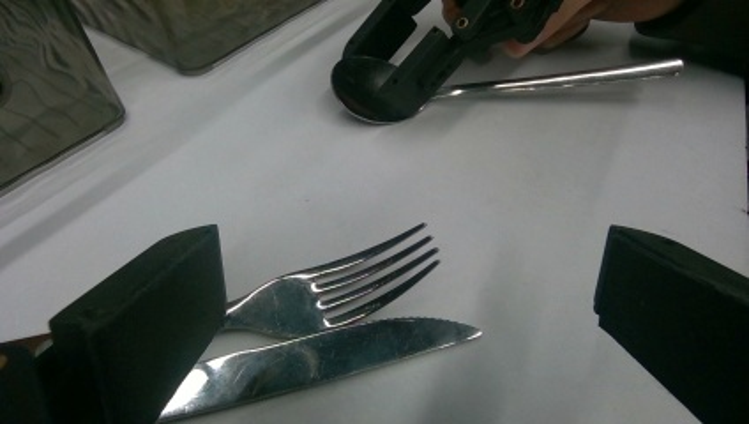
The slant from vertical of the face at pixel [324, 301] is 86°.
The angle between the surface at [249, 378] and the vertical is 83°.
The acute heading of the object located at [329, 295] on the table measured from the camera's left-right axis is 21°.
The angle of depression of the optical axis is 53°.
